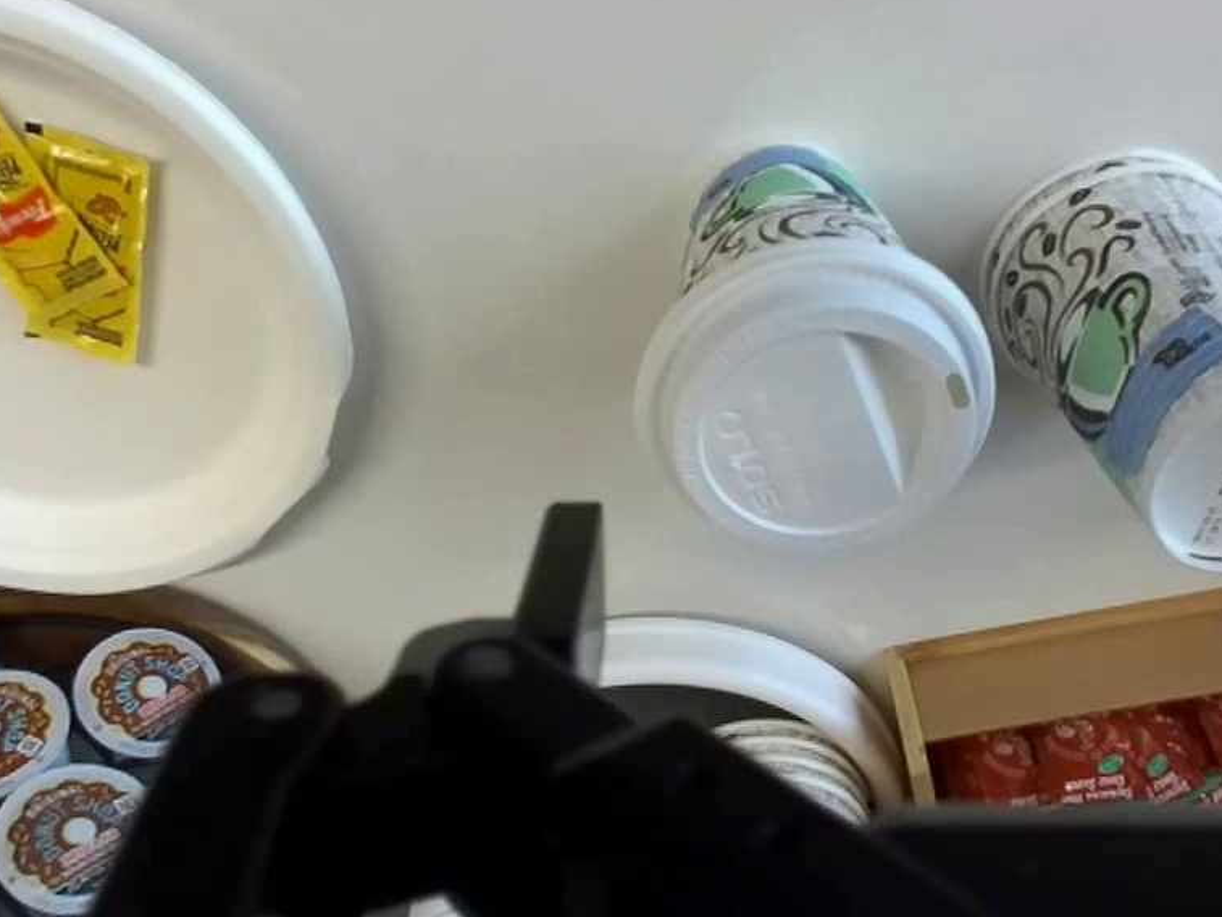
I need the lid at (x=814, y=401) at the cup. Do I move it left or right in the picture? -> Right
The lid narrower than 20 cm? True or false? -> True
